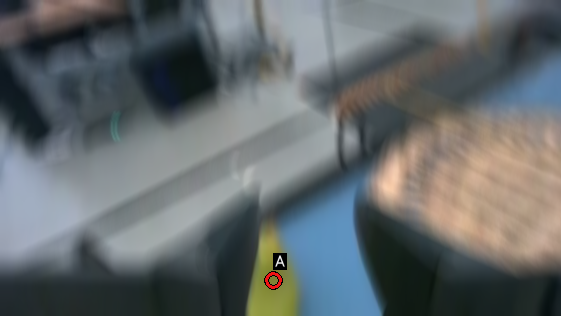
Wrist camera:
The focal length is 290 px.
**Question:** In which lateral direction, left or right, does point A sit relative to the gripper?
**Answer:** left

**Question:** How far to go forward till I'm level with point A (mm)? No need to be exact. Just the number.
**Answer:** 73

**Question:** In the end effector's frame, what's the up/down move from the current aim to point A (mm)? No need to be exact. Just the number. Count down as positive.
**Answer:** 101

